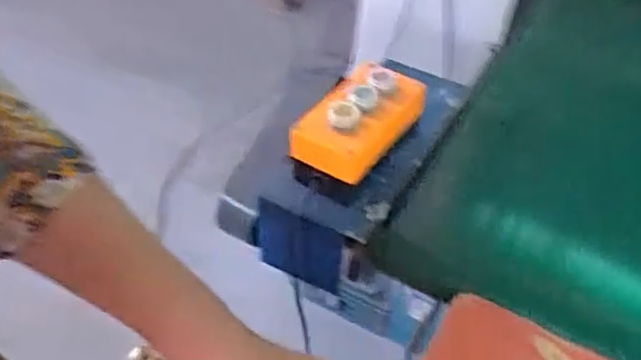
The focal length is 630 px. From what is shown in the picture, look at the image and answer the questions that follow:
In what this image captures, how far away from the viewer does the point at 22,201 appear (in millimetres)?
374

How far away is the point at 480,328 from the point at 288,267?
0.708 feet

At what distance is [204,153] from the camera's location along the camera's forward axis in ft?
6.402

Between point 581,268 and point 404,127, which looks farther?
point 581,268

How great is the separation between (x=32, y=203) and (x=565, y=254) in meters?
1.787

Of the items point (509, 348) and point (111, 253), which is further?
point (509, 348)

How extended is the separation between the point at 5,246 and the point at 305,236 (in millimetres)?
315

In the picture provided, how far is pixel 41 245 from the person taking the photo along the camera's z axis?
376mm

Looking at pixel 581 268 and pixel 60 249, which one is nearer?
pixel 60 249

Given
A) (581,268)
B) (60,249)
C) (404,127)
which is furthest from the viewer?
(581,268)

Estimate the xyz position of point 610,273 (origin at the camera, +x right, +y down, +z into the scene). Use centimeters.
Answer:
(87.5, 28.3, 182.3)

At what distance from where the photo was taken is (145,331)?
377 mm

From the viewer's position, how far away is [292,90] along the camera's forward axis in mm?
1688

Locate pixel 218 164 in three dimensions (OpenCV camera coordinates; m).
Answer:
(-0.303, -0.044, 1.925)

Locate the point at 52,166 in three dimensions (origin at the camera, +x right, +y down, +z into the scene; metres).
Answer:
(-0.158, -0.007, 0.383)

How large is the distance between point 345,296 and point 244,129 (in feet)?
4.171

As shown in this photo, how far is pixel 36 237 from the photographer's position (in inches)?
14.80

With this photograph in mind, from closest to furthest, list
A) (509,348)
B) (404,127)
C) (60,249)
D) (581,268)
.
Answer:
(60,249) < (509,348) < (404,127) < (581,268)

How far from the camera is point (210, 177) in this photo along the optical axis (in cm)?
193.5

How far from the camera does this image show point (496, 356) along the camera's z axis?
53.1 cm

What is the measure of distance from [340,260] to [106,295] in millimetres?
296

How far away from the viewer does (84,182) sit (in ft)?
1.258

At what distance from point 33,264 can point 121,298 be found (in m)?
0.055
